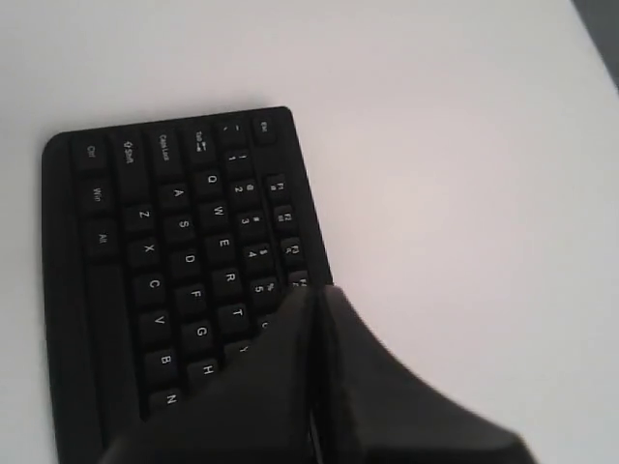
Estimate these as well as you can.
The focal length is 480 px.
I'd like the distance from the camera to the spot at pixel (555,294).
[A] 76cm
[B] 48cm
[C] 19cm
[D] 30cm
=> D
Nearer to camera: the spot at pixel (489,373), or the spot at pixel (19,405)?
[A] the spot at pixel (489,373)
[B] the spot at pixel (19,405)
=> B
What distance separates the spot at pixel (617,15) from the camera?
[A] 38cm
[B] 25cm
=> A
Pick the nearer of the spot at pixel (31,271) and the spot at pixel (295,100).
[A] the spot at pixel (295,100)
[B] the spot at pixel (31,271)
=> B
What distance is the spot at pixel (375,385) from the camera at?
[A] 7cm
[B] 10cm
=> A
